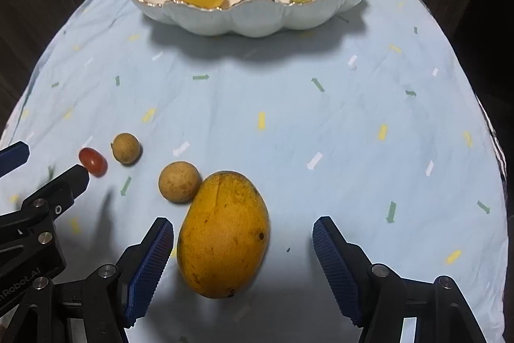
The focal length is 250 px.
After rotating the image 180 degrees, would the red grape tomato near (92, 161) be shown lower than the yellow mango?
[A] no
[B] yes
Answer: B
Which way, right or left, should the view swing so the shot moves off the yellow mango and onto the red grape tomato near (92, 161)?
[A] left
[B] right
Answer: A
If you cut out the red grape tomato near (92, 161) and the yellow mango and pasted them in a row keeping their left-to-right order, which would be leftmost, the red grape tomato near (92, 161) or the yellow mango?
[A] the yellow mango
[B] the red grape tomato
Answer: B
